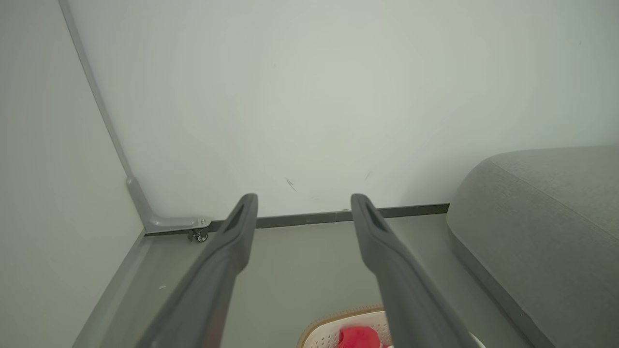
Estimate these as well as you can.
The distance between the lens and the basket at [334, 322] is 449 mm.
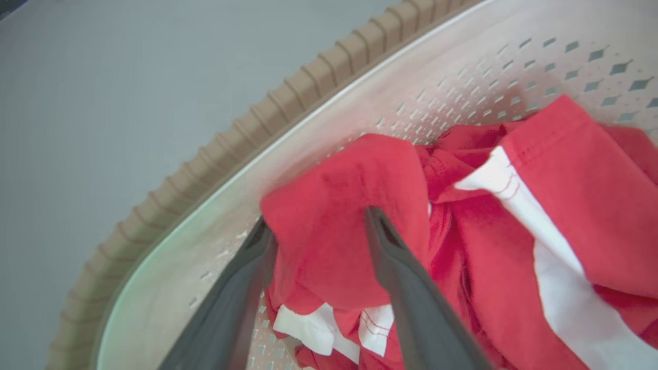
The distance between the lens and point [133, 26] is 300 mm.
